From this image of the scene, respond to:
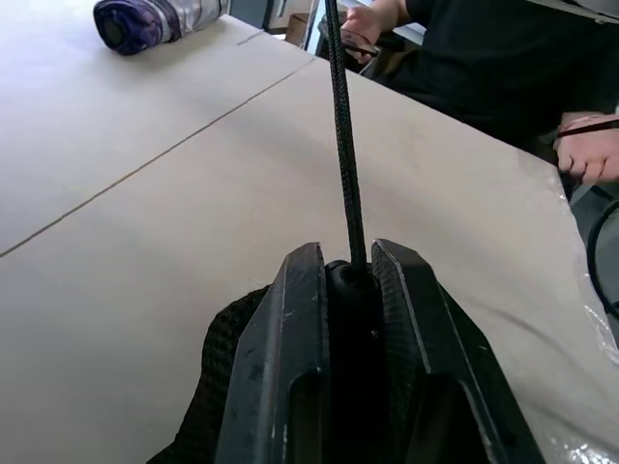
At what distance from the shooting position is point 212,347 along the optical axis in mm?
84

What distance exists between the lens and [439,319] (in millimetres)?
64

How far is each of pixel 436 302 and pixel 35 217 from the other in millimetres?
243

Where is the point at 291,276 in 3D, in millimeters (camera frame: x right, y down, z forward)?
(-4, 8, 75)

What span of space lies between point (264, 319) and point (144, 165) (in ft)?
0.853

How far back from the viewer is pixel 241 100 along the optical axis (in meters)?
0.395

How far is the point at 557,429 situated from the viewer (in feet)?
0.713

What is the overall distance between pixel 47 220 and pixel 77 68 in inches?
8.25

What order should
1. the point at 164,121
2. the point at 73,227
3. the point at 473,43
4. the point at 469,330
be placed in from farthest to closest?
1. the point at 473,43
2. the point at 164,121
3. the point at 73,227
4. the point at 469,330

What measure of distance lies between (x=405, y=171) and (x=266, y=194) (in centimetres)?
16.1

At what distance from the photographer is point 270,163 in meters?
0.329

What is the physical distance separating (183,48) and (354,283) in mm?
465

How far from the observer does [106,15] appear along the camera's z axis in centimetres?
36.7

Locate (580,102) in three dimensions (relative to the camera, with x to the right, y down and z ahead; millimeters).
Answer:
(554, -268, 770)

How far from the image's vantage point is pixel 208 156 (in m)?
0.315

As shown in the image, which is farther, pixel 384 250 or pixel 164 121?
pixel 164 121

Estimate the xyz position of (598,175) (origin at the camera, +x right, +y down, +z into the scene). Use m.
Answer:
(0.466, -0.094, 0.608)

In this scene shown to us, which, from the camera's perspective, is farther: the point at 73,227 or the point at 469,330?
the point at 73,227

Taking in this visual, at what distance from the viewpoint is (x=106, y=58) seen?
38.4 cm

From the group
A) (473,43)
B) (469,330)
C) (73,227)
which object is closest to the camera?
(469,330)

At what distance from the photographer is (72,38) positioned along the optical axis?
392mm

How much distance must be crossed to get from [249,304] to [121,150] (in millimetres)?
254

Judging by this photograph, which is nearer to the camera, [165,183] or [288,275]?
[288,275]
